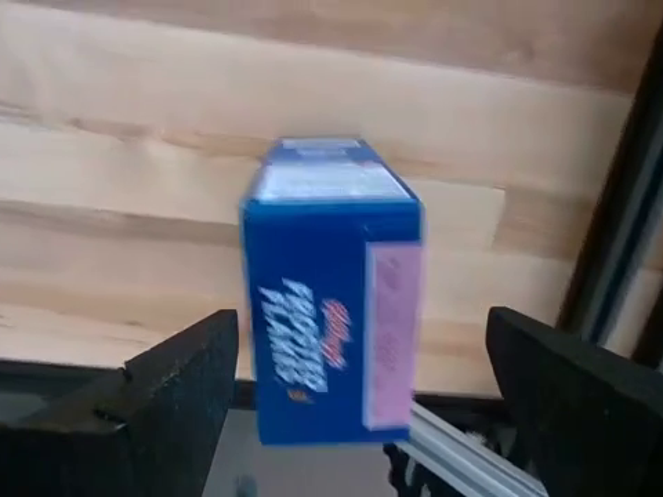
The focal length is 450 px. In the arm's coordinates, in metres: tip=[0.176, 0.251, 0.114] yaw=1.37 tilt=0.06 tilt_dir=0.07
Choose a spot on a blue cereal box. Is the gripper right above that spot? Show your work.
Blue cereal box: at (330, 282)
Spot straight below the gripper: (370, 313)
Offset right in the picture ~ -0.011 m
Offset up in the picture ~ 0.009 m
Picture right, in the arm's axes = (cos(yaw), sin(yaw)) = (cos(1.37), sin(1.37)) = (0.199, 0.980)
Picture up, in the arm's axes = (-sin(yaw), cos(yaw)) = (-0.980, 0.199)
Move = offset right * picture right + offset up * picture up = -0.011 * (0.199, 0.980) + 0.009 * (-0.980, 0.199) = (-0.011, -0.009) m
Goal = tip + move = (0.176, 0.251) + (-0.011, -0.009) = (0.165, 0.242) m
Length of the move = sqrt((-0.011)**2 + (-0.009)**2) = 0.014 m
Lined up (within 0.02 m)? 0.014 < 0.02, so yes
